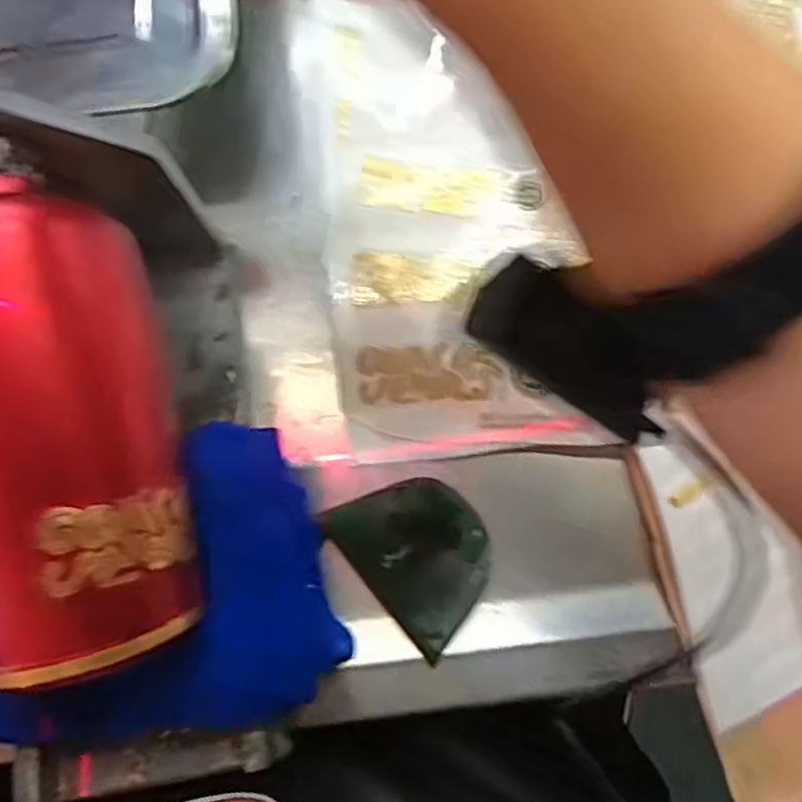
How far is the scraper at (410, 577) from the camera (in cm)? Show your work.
Endpoints: (315, 515), (439, 661)
True size ≈ 8.9 cm
Size in the image = √((439 − 315)² + (661 − 515)²) = 192 px
Focal length ≈ 730 px
Distance from the camera = focal length × true size ÷ size in the image = 730 × 8.9 ÷ 192 = 33.8 cm
